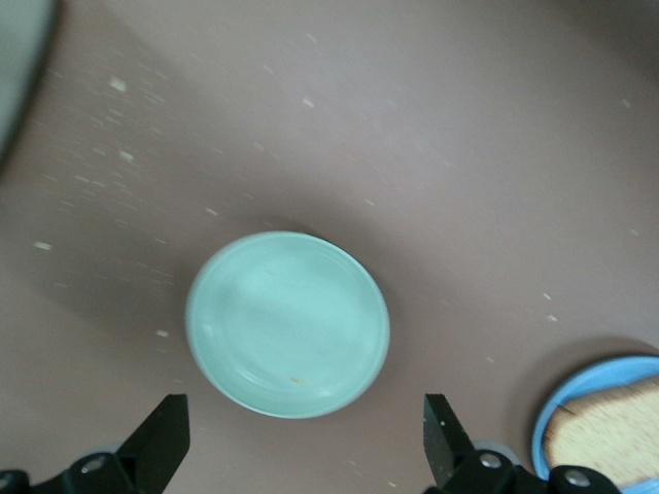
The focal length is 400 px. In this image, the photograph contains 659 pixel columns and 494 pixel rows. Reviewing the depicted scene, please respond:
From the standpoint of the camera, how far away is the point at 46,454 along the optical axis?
1.570 feet

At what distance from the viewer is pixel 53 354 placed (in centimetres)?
44.6

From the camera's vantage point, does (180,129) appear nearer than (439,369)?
Yes

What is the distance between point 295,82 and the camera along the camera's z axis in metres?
0.370

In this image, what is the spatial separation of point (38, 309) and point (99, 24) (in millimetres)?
301

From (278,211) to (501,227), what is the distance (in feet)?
0.727

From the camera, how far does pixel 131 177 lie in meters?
0.396

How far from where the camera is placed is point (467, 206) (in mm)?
389

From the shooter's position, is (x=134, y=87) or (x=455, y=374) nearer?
(x=134, y=87)

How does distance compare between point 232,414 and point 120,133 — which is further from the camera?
point 232,414

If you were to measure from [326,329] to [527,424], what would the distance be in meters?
0.251

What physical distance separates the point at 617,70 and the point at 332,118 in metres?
0.260

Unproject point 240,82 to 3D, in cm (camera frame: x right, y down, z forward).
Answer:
(-8.7, -15.8, 37.2)

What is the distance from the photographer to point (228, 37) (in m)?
0.363

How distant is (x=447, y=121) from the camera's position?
0.372 metres

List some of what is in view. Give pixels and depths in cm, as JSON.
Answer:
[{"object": "blue plate", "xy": [585, 382], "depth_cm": 41.6}]

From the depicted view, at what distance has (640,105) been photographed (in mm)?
361

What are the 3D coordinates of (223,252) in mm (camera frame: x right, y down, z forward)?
(-110, 1, 402)
